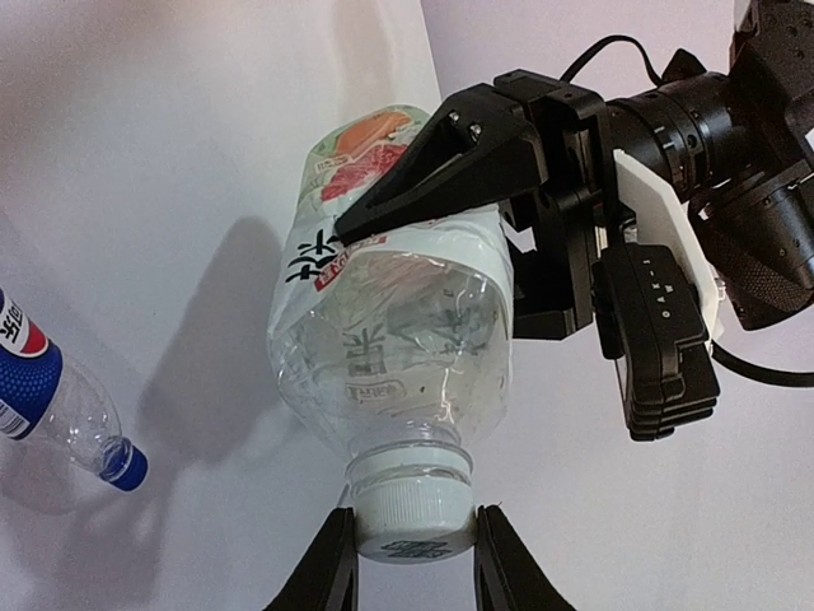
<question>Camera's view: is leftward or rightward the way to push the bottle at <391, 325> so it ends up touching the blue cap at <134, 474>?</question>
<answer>Leftward</answer>
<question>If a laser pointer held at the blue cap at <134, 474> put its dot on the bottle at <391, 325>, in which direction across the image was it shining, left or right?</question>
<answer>Right</answer>
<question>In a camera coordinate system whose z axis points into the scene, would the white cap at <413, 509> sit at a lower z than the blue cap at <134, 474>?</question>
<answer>Yes</answer>
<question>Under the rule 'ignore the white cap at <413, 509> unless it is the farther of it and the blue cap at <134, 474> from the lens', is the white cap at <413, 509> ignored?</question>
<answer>Yes</answer>
